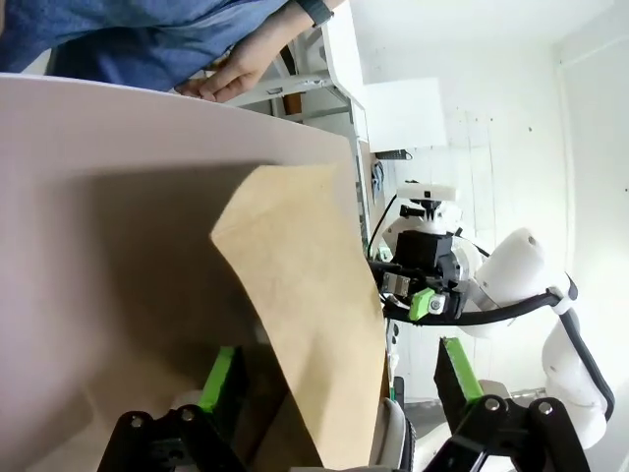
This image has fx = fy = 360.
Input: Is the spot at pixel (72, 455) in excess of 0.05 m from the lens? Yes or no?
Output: yes
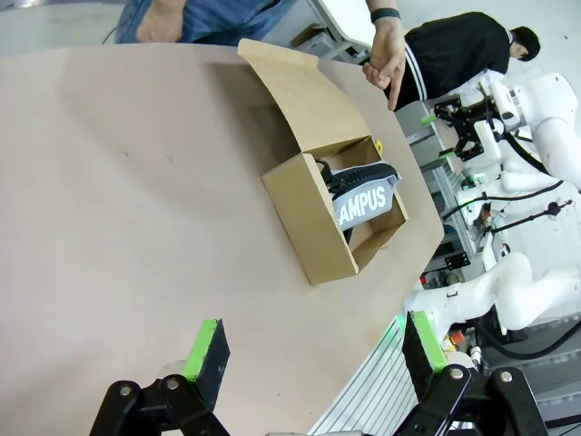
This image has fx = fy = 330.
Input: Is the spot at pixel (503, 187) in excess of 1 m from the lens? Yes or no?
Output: yes
